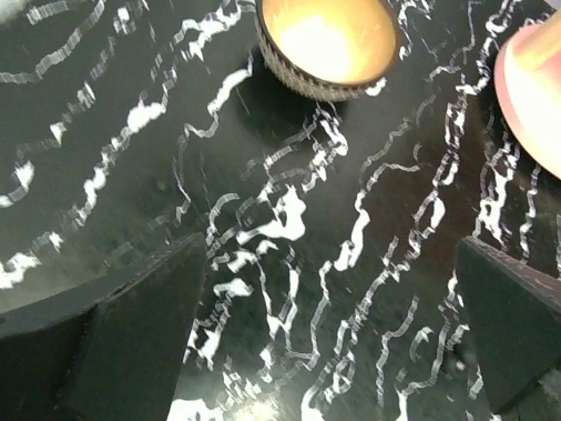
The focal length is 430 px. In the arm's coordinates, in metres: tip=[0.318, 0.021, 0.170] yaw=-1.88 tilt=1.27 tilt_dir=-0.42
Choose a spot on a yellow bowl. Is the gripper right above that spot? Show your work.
Yellow bowl: at (327, 28)
Going straight down, the gripper lands at: (250, 300)
Gap right in the image ≈ 0.038 m
Gap up in the image ≈ 0.207 m
Image right, in the arm's axes = (cos(yaw), sin(yaw)) = (cos(-1.88), sin(-1.88)) = (-0.304, -0.953)
Image up, in the arm's axes = (-sin(yaw), cos(yaw)) = (0.953, -0.304)
Move = gap right × image right + gap up × image up = 0.038 × (-0.304, -0.953) + 0.207 × (0.953, -0.304) = (0.186, -0.099) m
New position = tip + move = (0.318, 0.021) + (0.186, -0.099) = (0.504, -0.078) m
Distance to move = √(0.186² + (-0.099)²) = 0.211 m
Lined up (within 0.02 m)? 0.211 ≥ 0.02, so no
